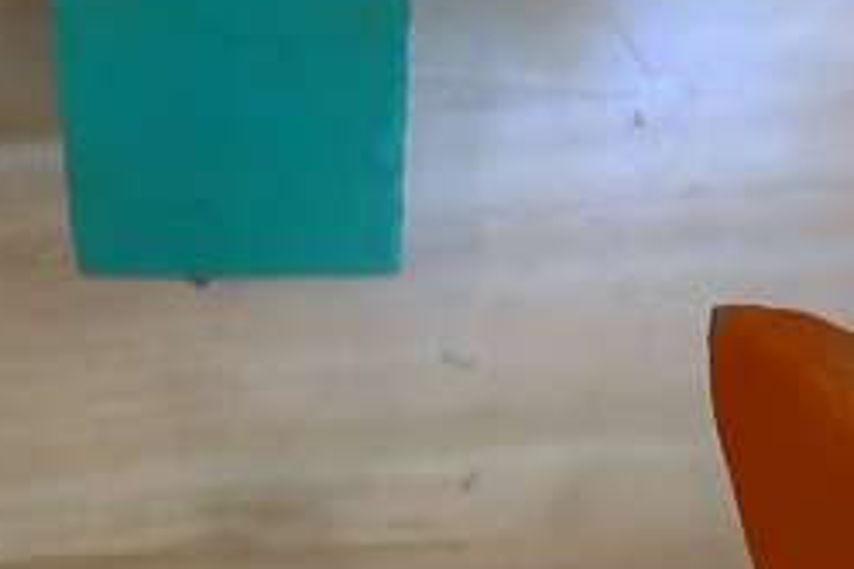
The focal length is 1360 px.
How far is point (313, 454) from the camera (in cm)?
22.7
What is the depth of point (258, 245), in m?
0.16
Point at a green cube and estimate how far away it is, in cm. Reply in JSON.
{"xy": [228, 80], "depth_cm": 15.3}
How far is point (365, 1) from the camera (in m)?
0.15
